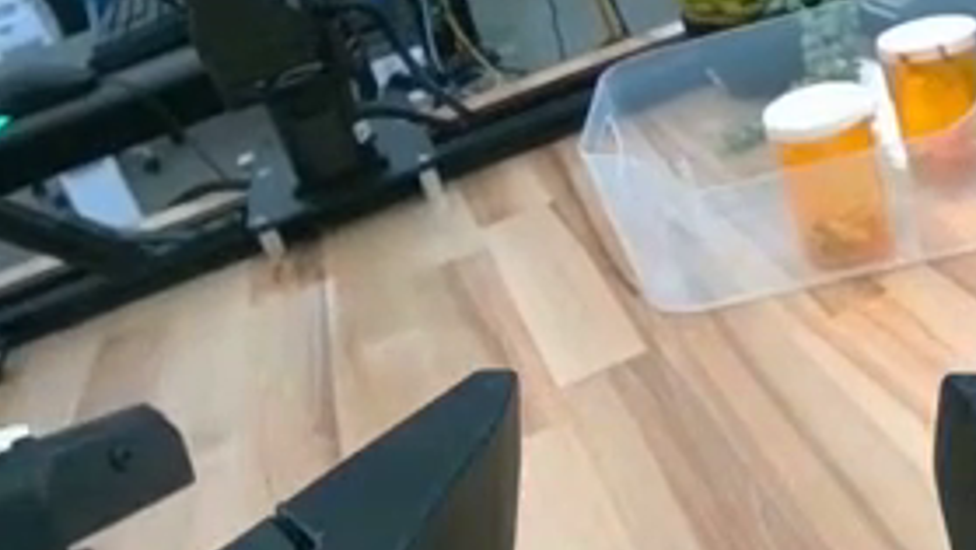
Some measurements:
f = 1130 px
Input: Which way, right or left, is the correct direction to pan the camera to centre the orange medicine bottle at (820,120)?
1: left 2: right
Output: 2
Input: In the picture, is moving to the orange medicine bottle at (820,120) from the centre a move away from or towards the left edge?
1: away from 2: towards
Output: 1
